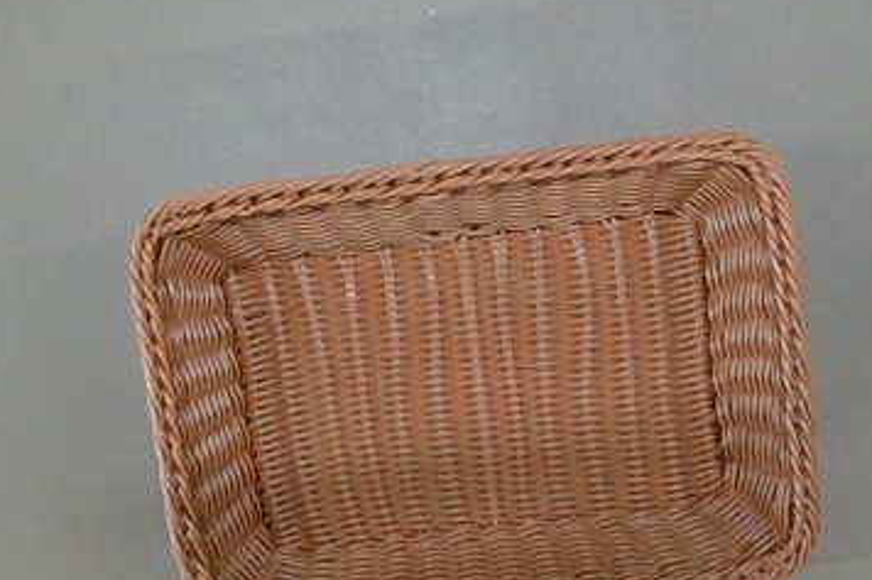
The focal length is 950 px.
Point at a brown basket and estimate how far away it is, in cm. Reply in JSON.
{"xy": [488, 387], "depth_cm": 54.7}
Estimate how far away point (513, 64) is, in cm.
53.5
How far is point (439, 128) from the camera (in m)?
0.539
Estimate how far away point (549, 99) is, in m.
0.538
